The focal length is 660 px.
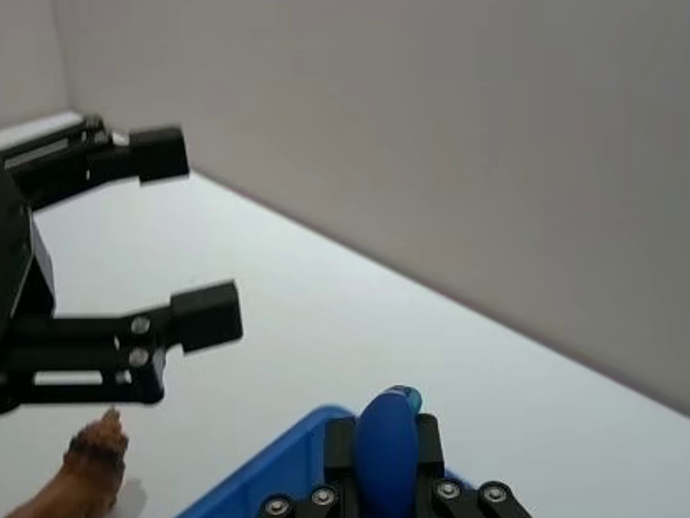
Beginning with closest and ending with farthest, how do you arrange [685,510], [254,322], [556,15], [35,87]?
[685,510], [556,15], [254,322], [35,87]

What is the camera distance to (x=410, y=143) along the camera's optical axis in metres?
0.568

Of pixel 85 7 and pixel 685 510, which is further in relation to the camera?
pixel 85 7

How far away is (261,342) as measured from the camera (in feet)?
1.752

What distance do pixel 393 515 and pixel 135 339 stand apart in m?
0.081

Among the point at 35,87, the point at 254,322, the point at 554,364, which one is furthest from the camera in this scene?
the point at 35,87

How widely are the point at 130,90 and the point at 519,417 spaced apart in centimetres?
64.3

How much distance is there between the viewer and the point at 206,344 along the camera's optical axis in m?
0.187

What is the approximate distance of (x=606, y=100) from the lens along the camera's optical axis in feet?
1.431

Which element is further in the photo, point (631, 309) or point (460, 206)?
point (460, 206)

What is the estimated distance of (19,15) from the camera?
84.2cm

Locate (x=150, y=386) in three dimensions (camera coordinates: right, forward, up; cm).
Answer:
(-5.1, 17.2, -3.3)

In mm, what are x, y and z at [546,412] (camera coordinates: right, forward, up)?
(148, 474, -113)

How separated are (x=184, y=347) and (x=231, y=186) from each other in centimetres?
59.8

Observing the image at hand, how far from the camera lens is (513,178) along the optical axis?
510 millimetres

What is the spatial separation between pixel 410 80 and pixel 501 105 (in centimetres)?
8.7

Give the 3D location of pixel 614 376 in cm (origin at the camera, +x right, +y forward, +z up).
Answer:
(21.5, 51.3, -9.3)

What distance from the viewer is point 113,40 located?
82.5 cm

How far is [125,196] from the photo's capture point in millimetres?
732

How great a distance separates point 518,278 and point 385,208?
0.145 m

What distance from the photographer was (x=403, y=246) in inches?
24.39

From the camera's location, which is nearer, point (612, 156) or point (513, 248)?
point (612, 156)

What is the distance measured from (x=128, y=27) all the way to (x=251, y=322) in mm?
446
